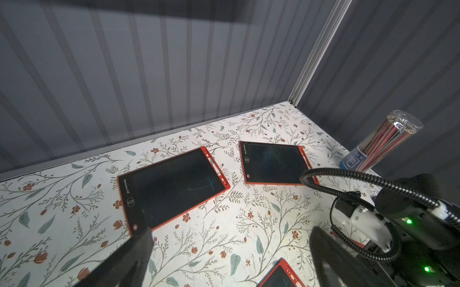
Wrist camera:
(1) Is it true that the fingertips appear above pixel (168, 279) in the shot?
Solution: Yes.
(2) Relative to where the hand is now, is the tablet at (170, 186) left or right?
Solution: The answer is left.
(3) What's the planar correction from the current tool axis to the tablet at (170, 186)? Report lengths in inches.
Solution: The gripper should go 5.4 inches left and 6.6 inches down.
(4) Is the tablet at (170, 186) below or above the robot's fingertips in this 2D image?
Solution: The tablet at (170, 186) appears above the robot's fingertips in the 2D image.
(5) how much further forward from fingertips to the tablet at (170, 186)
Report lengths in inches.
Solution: Estimated 9.0 inches.
